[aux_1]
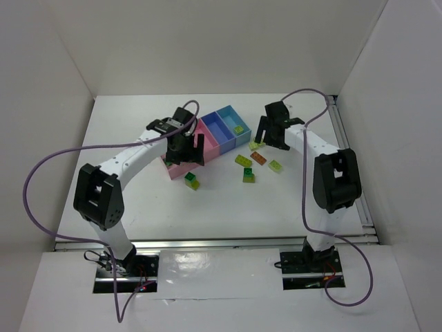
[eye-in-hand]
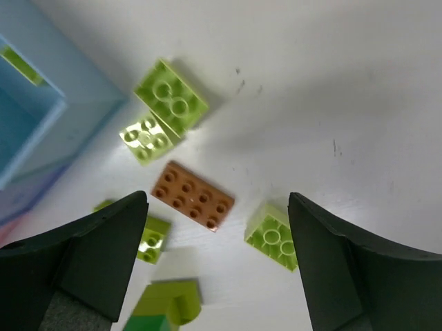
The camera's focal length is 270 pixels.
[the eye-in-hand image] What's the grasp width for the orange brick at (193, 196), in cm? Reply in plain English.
Best guess: 3.3 cm.
